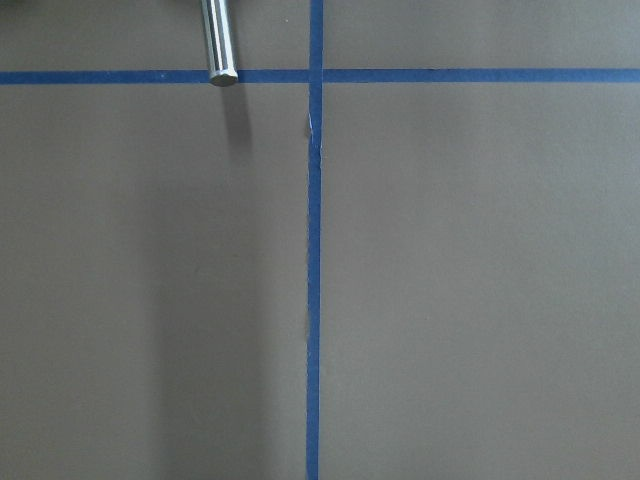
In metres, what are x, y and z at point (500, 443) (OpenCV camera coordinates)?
(0.141, 0.161, 0.363)

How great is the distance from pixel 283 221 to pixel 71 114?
0.185 meters

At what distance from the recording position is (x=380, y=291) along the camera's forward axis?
0.359 meters

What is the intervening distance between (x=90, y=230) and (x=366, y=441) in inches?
10.82

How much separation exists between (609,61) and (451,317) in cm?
22.5

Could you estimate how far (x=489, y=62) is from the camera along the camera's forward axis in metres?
0.346

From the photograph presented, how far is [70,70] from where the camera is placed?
1.175 feet

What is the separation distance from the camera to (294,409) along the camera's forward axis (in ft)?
1.204

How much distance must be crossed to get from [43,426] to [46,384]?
0.035 metres

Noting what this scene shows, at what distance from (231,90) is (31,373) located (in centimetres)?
27.8

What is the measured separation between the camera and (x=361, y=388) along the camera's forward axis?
364mm

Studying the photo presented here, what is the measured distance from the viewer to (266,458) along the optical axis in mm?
370

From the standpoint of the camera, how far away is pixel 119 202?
36.3 centimetres

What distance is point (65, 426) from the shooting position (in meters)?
0.375

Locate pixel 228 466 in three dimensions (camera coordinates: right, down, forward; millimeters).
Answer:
(-75, 184, 372)

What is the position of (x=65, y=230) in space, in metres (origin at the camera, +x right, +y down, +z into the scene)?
(-0.202, -0.006, 0.365)

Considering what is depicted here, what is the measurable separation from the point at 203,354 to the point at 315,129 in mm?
197

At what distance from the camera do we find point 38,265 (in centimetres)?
36.8
